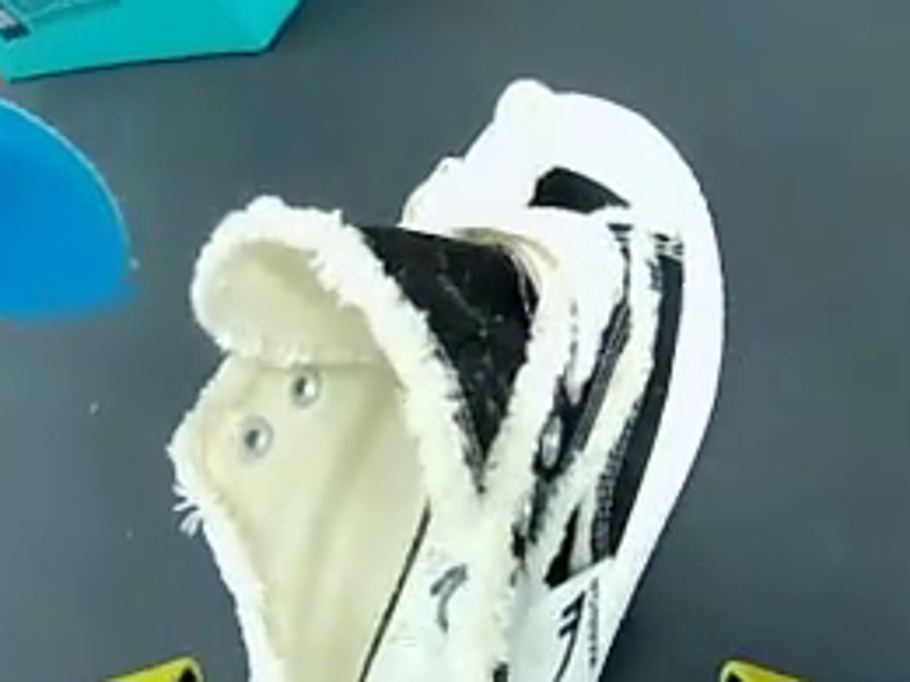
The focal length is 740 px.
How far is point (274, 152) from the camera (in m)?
0.351
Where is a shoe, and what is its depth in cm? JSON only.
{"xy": [439, 445], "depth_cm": 13.2}
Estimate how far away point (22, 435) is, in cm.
34.9
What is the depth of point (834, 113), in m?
0.251
